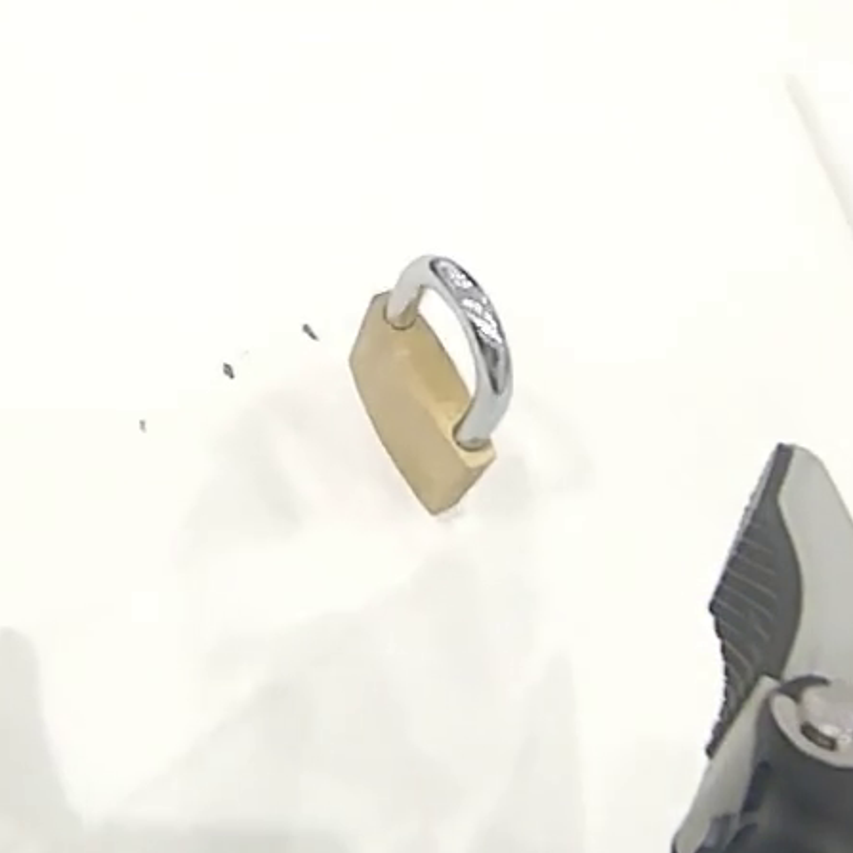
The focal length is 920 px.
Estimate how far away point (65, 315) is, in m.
0.237
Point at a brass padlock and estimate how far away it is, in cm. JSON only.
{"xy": [432, 426], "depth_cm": 20.5}
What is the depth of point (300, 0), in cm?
29.0
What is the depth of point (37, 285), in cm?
24.0
